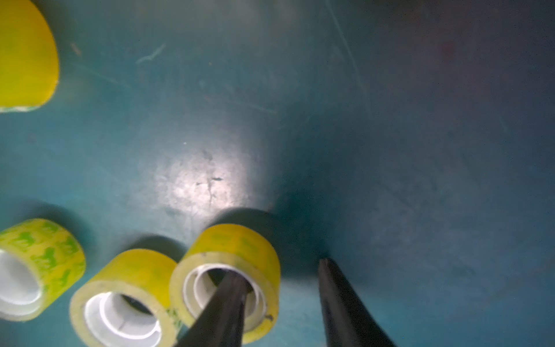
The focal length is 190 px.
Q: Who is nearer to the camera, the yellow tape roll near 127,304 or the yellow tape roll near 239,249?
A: The yellow tape roll near 239,249.
